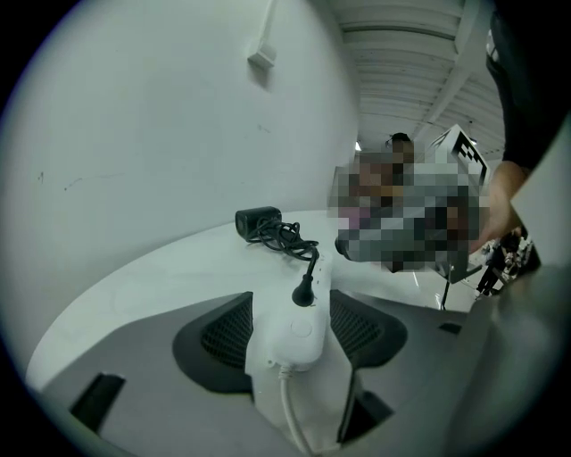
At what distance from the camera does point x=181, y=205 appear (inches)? 11.1 in
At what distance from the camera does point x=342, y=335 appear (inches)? 2.5 in
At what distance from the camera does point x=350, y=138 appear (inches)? 53.4 in
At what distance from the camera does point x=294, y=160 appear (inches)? 24.1 in
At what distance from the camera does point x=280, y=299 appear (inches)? 7.3 in
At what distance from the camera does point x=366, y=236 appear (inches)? 4.2 in
